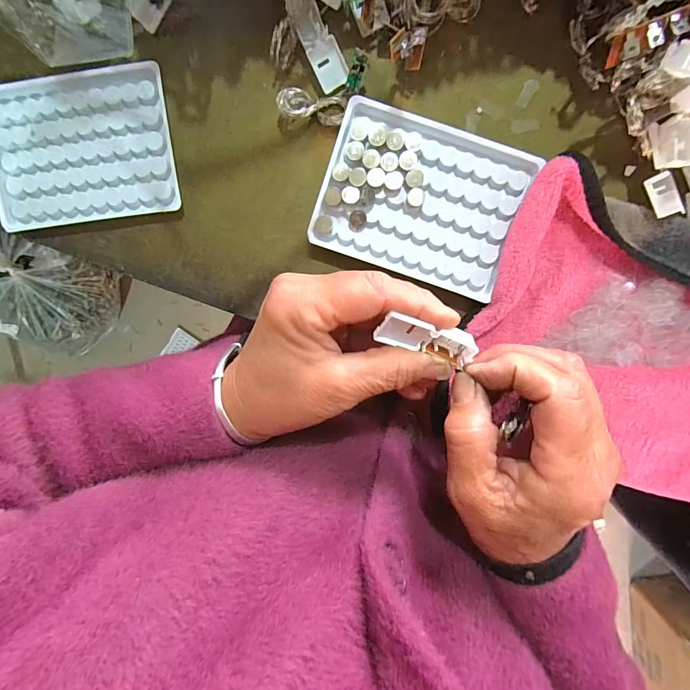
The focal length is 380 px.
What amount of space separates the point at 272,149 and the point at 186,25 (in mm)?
88

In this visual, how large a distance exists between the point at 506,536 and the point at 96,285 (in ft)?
3.214

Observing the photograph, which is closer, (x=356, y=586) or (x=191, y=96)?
(x=356, y=586)

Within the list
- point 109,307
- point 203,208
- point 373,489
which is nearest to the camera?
point 373,489

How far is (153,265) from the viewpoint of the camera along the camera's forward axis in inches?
10.52

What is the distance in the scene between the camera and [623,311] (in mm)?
255

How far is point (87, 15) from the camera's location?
21.4cm

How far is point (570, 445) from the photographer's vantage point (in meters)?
0.171

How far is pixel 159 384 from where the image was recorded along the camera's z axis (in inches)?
8.49

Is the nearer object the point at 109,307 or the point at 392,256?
the point at 392,256

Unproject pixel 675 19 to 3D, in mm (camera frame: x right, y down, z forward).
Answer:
(174, -172, 199)

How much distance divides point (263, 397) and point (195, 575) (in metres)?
0.078

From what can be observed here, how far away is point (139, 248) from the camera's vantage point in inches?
10.48

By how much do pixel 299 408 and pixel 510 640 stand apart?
168 millimetres

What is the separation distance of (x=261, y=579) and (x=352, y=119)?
0.258m

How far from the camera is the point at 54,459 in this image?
209 millimetres

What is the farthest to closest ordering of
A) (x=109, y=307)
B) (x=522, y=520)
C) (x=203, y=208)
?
(x=109, y=307) → (x=203, y=208) → (x=522, y=520)

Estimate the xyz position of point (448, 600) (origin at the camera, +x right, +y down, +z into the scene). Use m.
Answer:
(0.057, 0.141, 0.214)

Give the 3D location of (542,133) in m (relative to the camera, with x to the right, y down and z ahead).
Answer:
(0.127, -0.136, 0.243)

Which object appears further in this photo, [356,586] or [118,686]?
[356,586]

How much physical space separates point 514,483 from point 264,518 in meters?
0.126

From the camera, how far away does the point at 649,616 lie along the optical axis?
1066mm

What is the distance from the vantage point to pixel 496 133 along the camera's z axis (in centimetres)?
24.4
